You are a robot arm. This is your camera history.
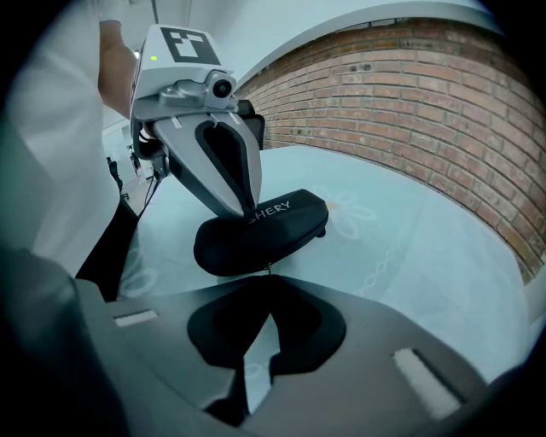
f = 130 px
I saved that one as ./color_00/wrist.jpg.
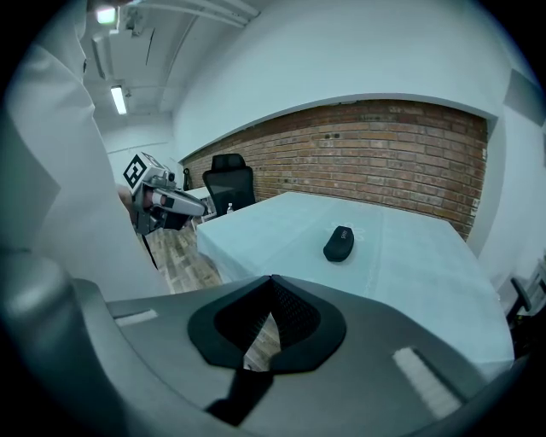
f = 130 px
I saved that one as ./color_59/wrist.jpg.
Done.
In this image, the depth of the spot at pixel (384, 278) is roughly 26.2 centimetres.
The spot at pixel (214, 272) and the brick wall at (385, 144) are 178.0 centimetres apart.
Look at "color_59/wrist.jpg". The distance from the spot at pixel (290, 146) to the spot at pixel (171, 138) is 392.1 centimetres.
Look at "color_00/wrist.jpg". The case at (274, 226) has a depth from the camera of 11.3 centimetres.
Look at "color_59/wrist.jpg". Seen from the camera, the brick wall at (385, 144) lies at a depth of 55.5 centimetres.
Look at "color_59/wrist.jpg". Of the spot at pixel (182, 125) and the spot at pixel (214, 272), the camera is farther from the spot at pixel (182, 125).
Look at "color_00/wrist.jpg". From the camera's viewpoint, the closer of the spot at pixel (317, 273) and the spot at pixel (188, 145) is the spot at pixel (188, 145).
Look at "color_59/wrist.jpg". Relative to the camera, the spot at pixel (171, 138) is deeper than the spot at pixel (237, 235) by 226.3 centimetres.
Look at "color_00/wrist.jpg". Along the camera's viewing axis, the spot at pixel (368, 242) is 15.0 centimetres out.
